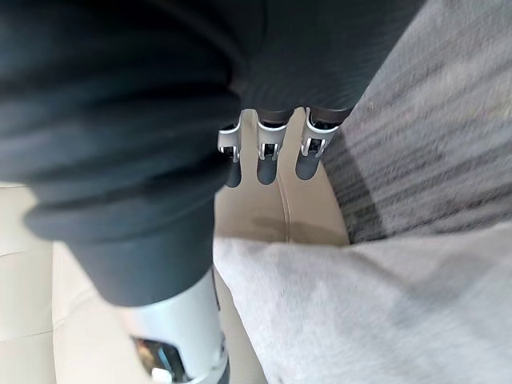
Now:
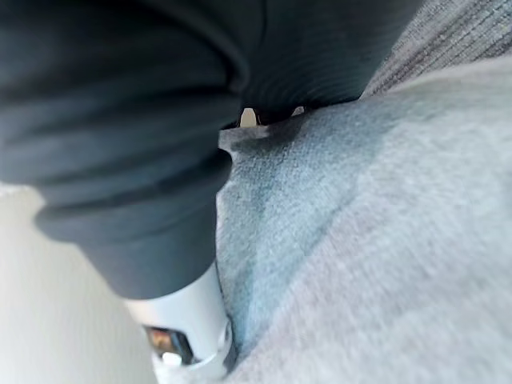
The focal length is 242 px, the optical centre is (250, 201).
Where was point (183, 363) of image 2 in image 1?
moved
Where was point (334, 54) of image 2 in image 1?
on the gripper
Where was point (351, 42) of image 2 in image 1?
on the gripper
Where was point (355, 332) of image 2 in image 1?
out of view
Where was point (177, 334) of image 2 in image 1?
on the gripper
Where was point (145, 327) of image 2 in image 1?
on the gripper
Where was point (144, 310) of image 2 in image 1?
on the gripper
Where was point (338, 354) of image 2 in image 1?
out of view
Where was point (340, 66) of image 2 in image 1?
on the gripper
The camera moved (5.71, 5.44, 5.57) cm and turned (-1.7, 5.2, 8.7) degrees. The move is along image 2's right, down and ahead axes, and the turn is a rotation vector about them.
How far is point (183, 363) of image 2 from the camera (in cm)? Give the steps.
In image 1: it moved, so can't triangulate
Estimated depth ~ 7.9 cm
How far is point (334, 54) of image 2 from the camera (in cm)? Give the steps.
In image 1: it moves with the camera, so can't triangulate
Estimated depth ~ 7.3 cm
